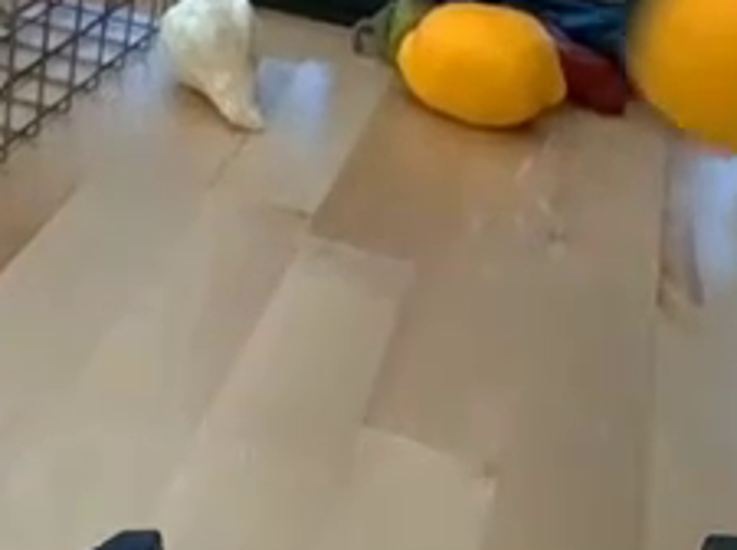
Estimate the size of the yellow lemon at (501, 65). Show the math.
True span ≈ 7.9 cm
Edge pixels: (397, 65), (561, 65)
Apparent span = 561 - 397 = 164 px
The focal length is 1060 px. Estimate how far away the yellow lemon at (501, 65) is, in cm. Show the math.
Distance = focal length × true span / apparent span = 1060 × 7.9 / 164 = 51.1 cm
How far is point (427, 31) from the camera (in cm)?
51.5
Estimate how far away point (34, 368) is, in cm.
35.4
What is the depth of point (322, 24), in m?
0.590
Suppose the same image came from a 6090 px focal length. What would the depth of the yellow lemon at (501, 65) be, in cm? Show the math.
Distance = focal length × true span / apparent span = 6090 × 7.9 / 164 = 293.4 cm
